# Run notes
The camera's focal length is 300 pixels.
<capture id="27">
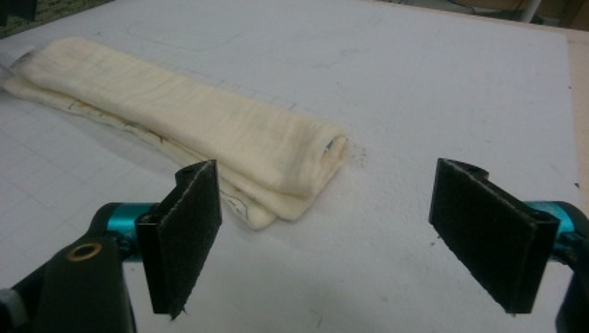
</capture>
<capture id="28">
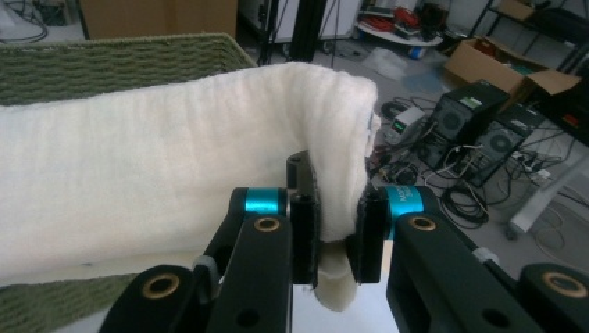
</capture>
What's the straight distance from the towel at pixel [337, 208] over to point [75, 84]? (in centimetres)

39.8cm

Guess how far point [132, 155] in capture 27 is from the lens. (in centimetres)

21.3cm

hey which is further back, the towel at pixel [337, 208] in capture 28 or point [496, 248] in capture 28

point [496, 248] in capture 28

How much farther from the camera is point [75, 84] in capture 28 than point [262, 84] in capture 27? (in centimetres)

8.2cm

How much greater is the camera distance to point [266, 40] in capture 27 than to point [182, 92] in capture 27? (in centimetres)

10.6cm

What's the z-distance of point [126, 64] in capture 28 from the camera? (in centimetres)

37.1cm

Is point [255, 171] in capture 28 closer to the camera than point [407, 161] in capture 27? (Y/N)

Y

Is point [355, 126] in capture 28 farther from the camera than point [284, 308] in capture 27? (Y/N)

N

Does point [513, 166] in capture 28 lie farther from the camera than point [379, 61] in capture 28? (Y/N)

N

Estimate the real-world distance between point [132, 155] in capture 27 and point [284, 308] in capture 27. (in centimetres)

15.2cm

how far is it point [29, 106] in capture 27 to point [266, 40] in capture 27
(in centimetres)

23.2cm

